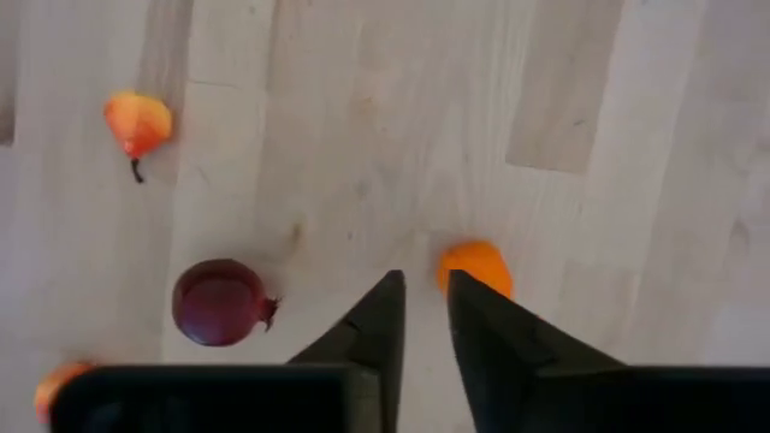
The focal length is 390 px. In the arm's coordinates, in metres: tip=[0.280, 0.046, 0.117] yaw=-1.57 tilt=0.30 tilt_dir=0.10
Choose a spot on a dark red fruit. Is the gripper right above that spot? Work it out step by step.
Dark red fruit: pixel (223, 302)
Spot straight below the gripper: (410, 238)
Gap right in the image ≈ -0.096 m
Gap up in the image ≈ -0.029 m
Image right, in the arm's axes = (cos(yaw), sin(yaw)) = (cos(-1.57), sin(-1.57)) = (0.001, -1.000)
Image up, in the arm's axes = (-sin(yaw), cos(yaw)) = (1.000, 0.001)
Move = gap right · image right + gap up · image up = -0.096 · (0.001, -1.000) + (-0.029) · (1.000, 0.001) = (-0.029, 0.096) m
Target = tip + move = (0.280, 0.046) + (-0.029, 0.096) = (0.251, 0.142) m
Length of the move = √((-0.029)² + 0.096²) = 0.100 m
Lined up (within 0.02 m)? 0.100 ≥ 0.02, so no
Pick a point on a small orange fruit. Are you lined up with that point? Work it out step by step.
Small orange fruit: pixel (474, 257)
Spot straight below the gripper: (410, 238)
Gap right in the image ≈ 0.035 m
Gap up in the image ≈ -0.008 m
Image right, in the arm's axes = (cos(yaw), sin(yaw)) = (cos(-1.57), sin(-1.57)) = (0.001, -1.000)
Image up, in the arm's axes = (-sin(yaw), cos(yaw)) = (1.000, 0.001)
Move = gap right · image right + gap up · image up = 0.035 · (0.001, -1.000) + (-0.008) · (1.000, 0.001) = (-0.008, -0.035) m
Target = tip + move = (0.280, 0.046) + (-0.008, -0.035) = (0.272, 0.011) m
Length of the move = √((-0.008)² + (-0.035)²) = 0.036 m
Lined up (within 0.02 m)? 0.036 ≥ 0.02, so no
